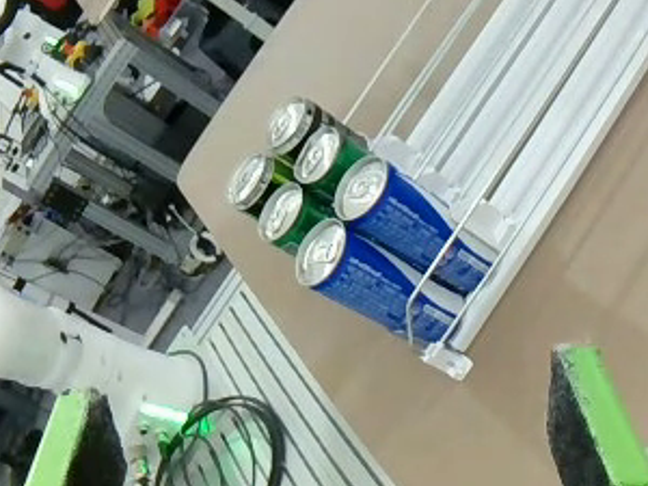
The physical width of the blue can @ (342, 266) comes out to five centimetres.
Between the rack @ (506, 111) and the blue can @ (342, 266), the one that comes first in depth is the blue can.
